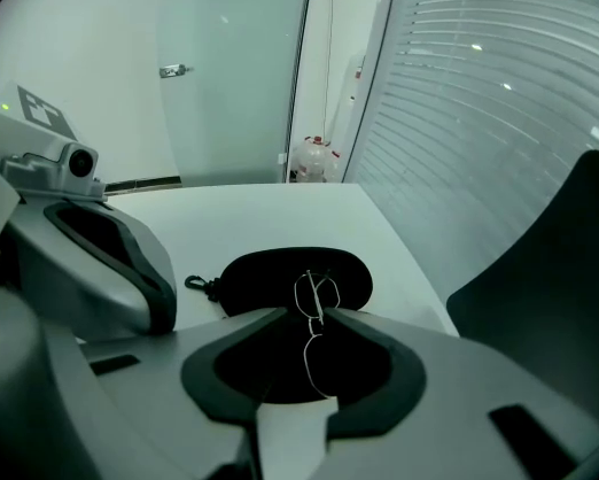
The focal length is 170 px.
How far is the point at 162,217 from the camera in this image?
0.25 m

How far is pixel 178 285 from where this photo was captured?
0.18 metres

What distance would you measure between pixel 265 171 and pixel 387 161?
1.18 m

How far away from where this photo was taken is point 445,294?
0.637 ft

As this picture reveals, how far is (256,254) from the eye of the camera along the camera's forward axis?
18.2cm

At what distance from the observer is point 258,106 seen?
92.7 cm

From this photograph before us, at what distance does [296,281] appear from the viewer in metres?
0.18

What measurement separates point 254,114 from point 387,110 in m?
1.04

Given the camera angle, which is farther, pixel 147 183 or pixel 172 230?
pixel 147 183

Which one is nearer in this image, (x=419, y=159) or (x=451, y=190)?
(x=451, y=190)

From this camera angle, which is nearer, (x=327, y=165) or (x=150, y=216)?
(x=150, y=216)

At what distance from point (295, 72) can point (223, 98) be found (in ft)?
1.60

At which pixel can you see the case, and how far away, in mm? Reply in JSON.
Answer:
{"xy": [251, 276], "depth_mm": 180}

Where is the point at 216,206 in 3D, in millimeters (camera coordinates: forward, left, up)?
(275, 143, 56)

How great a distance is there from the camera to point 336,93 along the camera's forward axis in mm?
1106

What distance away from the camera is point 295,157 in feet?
4.54

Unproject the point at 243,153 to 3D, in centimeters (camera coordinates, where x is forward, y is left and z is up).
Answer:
(115.4, 41.7, 63.8)

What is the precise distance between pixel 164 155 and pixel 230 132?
0.55m
